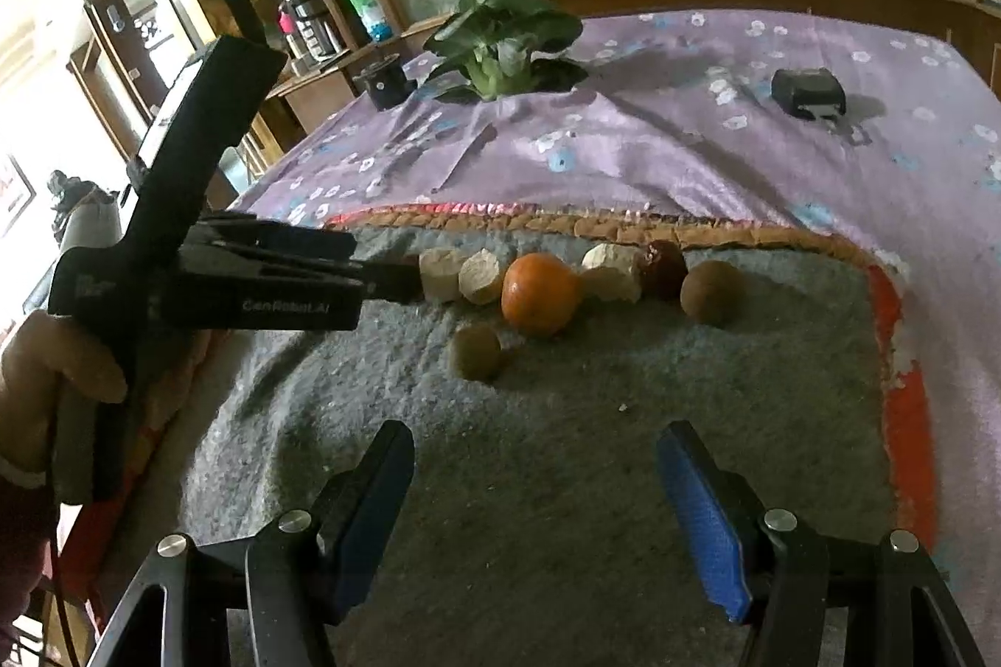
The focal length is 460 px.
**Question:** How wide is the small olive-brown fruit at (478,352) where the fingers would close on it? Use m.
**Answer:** 0.023 metres

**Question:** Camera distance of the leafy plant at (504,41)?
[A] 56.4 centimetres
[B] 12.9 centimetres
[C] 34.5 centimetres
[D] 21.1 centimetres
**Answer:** C

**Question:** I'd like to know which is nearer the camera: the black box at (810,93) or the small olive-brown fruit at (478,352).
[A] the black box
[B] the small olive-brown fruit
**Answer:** B

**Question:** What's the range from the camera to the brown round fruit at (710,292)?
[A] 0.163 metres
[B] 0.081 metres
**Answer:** A

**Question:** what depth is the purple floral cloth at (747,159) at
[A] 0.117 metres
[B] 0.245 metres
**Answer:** B

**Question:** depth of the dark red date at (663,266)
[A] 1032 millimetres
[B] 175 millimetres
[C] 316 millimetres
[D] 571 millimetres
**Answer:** B

